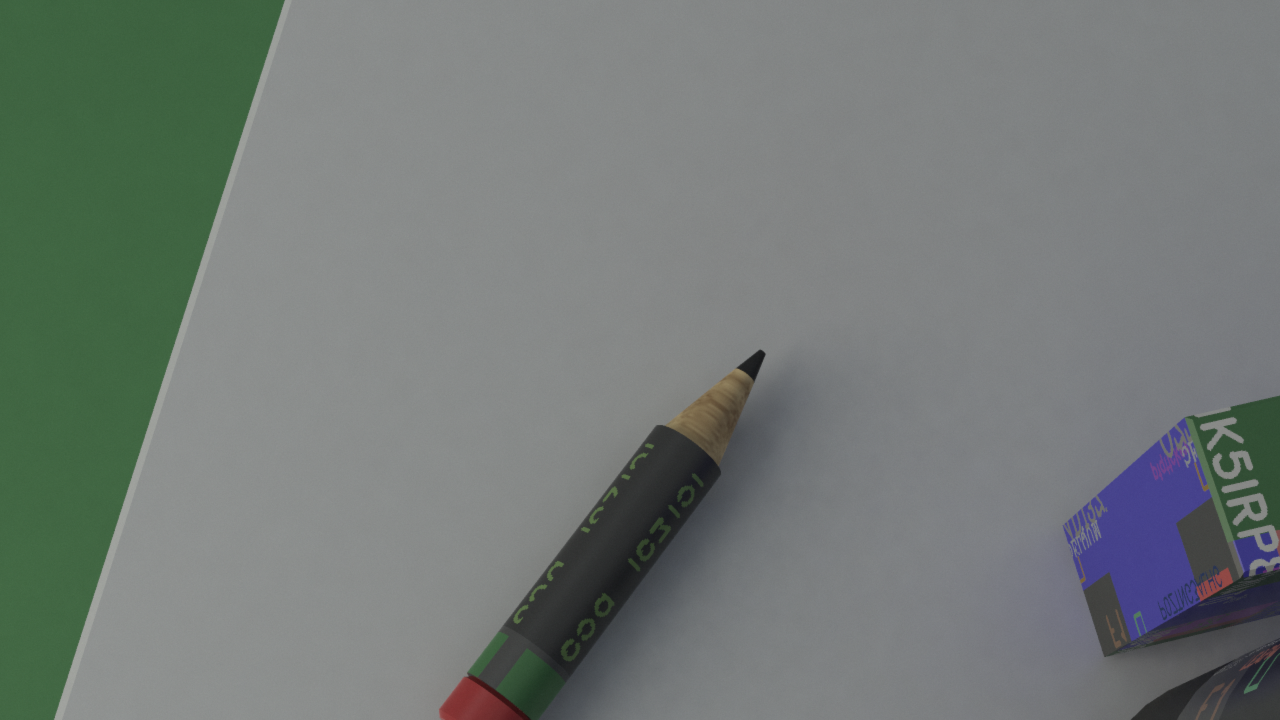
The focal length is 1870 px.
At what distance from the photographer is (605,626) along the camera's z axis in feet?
1.136

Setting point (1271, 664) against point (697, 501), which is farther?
point (697, 501)

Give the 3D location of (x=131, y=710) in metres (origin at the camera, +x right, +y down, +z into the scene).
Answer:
(-0.095, 0.065, 0.347)

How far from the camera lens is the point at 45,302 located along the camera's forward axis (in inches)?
47.31

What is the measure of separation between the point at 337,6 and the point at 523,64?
4.1 centimetres

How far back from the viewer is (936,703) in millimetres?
354

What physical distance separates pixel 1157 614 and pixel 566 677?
10.6 centimetres

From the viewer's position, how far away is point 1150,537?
12.60 inches

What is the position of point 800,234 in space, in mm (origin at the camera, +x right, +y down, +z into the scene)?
(33, -26, 383)

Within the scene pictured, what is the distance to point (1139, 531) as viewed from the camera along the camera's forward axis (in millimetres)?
325

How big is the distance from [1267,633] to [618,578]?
0.127 metres

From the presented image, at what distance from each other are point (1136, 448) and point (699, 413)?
8.9 centimetres

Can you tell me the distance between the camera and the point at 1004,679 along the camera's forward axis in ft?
1.169

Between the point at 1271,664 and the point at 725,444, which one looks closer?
the point at 1271,664

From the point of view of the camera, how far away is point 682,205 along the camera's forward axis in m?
0.384

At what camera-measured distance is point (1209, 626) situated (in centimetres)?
35.0

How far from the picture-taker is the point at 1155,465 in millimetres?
311

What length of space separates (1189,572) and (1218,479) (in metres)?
0.022

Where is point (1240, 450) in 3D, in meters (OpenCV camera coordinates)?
(0.094, 0.014, 0.292)

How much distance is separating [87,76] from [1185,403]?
102.0cm
